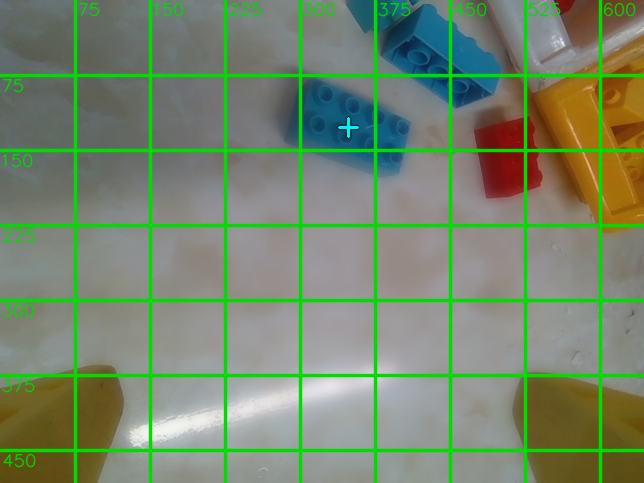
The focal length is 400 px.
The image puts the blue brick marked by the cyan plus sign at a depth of eight inches.
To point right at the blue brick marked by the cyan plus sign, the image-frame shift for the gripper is up.
